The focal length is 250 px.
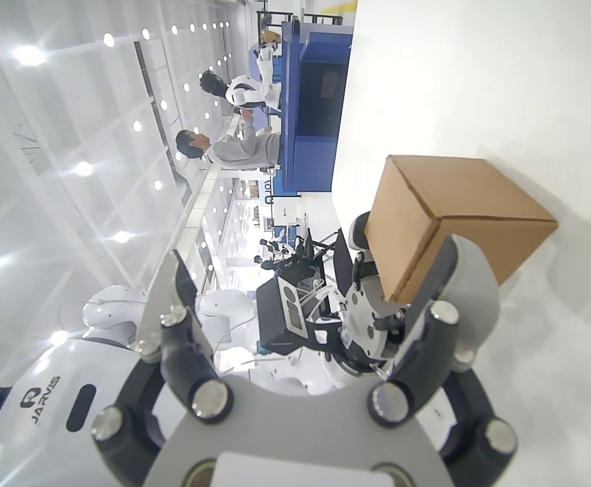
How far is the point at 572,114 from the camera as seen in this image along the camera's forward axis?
12.1 cm

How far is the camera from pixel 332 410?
56 mm

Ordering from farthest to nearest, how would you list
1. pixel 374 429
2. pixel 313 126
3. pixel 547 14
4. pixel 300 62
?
pixel 313 126 → pixel 300 62 → pixel 547 14 → pixel 374 429

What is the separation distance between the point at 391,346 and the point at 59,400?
490 millimetres

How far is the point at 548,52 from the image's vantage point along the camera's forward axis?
0.128 m

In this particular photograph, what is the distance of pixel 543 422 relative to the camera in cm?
14.2

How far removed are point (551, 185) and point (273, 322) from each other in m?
0.209

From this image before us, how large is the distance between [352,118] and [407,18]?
21.7 cm

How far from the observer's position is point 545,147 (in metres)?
0.138

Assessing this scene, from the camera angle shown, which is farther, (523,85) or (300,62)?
(300,62)

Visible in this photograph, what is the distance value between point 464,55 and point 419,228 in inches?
7.12

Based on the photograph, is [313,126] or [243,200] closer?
[313,126]

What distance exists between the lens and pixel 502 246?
0.143 m

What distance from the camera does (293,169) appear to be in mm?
1125

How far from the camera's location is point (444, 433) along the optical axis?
0.776 ft

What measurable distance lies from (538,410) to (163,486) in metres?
0.217

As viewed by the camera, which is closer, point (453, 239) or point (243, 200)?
point (453, 239)

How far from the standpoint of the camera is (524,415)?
0.155m

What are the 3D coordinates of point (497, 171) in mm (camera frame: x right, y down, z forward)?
(150, -53, 172)

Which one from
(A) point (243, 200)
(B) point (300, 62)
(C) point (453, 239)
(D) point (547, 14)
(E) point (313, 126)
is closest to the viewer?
(C) point (453, 239)

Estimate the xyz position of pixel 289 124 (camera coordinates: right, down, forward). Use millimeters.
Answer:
(-12, -495, 986)

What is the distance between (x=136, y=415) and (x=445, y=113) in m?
0.303

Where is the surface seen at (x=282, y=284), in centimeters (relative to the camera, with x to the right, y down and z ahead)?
(-0.9, 3.8, 23.5)
